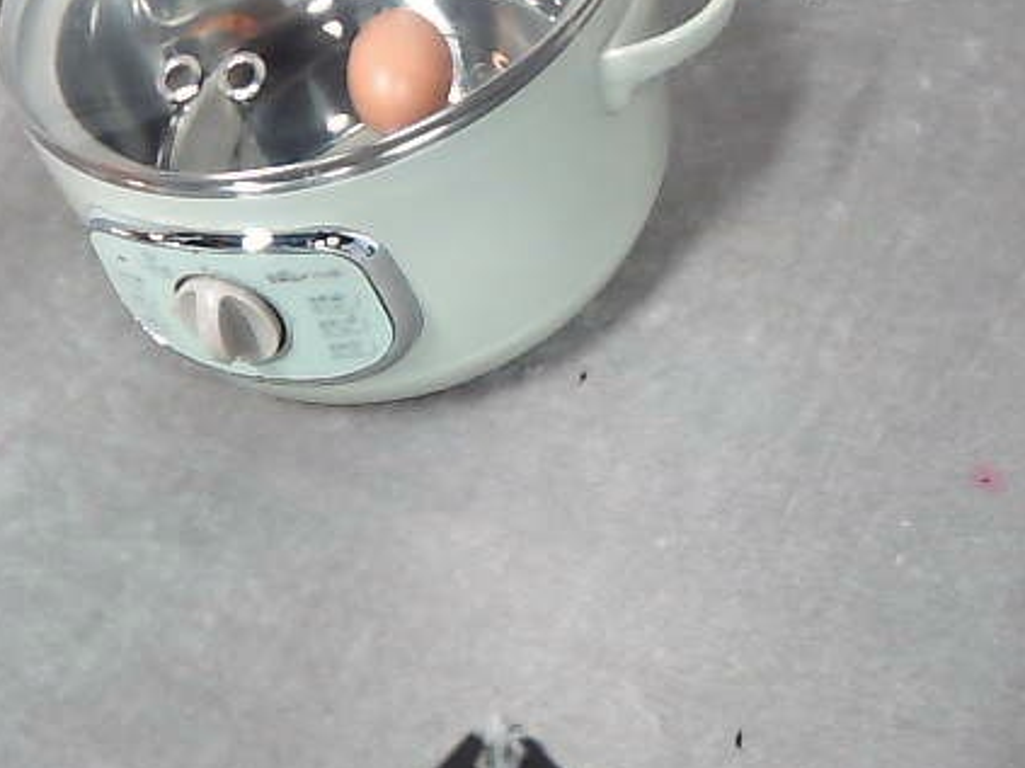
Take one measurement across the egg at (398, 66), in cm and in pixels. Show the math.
Real size ≈ 4.2 cm
Opposite edges: (351, 91), (446, 43)
Apparent size = √((446 - 351)² + (91 - 43)²) = 106 px
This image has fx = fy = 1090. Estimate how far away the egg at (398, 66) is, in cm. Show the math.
Distance = focal length · real size / apparent size = 1090 · 4.2 / 106 = 43.2 cm
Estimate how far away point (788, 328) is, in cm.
43.9
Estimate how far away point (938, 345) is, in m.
0.423
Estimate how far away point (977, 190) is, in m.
0.452
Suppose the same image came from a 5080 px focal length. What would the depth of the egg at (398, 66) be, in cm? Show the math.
Distance = focal length · real size / apparent size = 5080 · 4.2 / 106 = 201.3 cm
